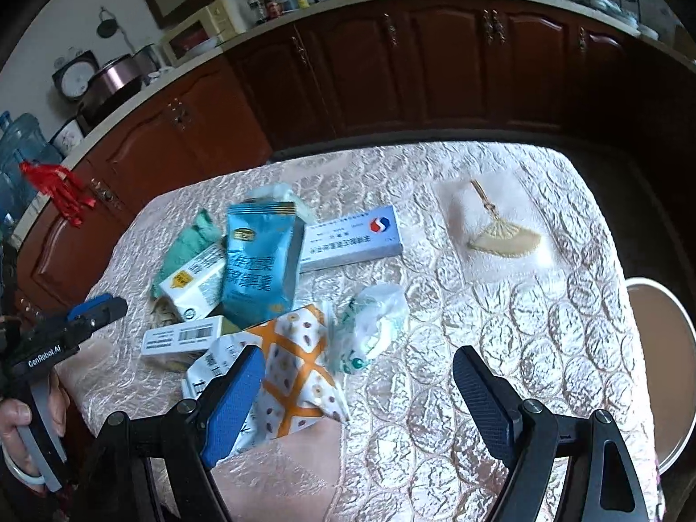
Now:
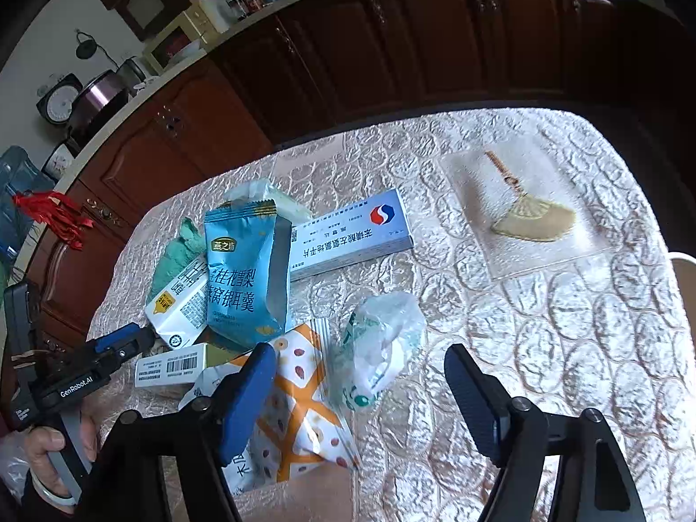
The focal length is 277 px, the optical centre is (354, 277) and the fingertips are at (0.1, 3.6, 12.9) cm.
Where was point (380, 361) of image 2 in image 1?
[373, 333]
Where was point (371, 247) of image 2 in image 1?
[368, 250]
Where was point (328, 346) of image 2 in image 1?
[331, 323]
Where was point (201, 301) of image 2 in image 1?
[217, 281]
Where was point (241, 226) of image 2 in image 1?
[262, 221]
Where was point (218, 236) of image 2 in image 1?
[239, 227]
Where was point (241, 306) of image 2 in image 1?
[258, 286]
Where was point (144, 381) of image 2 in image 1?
[152, 349]
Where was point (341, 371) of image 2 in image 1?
[340, 343]
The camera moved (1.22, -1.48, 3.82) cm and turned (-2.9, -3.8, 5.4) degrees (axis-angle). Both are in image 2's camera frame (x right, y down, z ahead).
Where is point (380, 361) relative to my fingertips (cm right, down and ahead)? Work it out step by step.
In image 1: (373, 333)
Lens distortion: small
Without the rotation = (373, 333) rotated by (2.9, 3.8, -5.4) degrees = (396, 316)
Shift in y = 316 - 361 = -45 px
Pixels from centre = 316 - 277 = 39 px
Depth = (focal length * move down - pixels from centre * move ahead) / shift = (277 * (-1.48) - 39 * 3.82) / (-45) = (-409.96 - 148.98) / (-45) = -558.94 / (-45) = 12.4 cm
Right of the camera = (x - centre x) * depth / focal length = (380 - 354) * 12.4 / 277 = 1.2 cm
Down from the camera = (y - centre y) * depth / focal length = (361 - 277) * 12.4 / 277 = 3.8 cm
From the fingertips = (right, down, depth) - fingertips = (1.2, 3.8, 12.4) - (0.1, 3.6, 12.9) = (1.1, 0.2, -0.5) cm
Between the fingers? yes
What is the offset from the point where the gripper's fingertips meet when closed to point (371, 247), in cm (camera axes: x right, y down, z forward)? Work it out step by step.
In image 1: (368, 250)
Lens distortion: small
Without the rotation = (368, 250) rotated by (2.9, 3.8, -5.4) degrees = (383, 234)
Shift in y = 234 - 247 = -13 px
Pixels from centre = 234 - 277 = -43 px
Depth = (focal length * move down - pixels from centre * move ahead) / shift = (277 * (-1.48) - (-43) * 3.82) / (-13) = (-409.96 - (-164.26)) / (-13) = -245.7 / (-13) = 18.9 cm
Right of the camera = (x - centre x) * depth / focal length = (371 - 354) * 18.9 / 277 = 1.2 cm
Down from the camera = (y - centre y) * depth / focal length = (247 - 277) * 18.9 / 277 = -2.0 cm
From the fingertips = (right, down, depth) - fingertips = (1.2, -2.0, 18.9) - (0.1, 3.6, 12.9) = (1.1, -5.6, 6.0) cm
Between the fingers? no
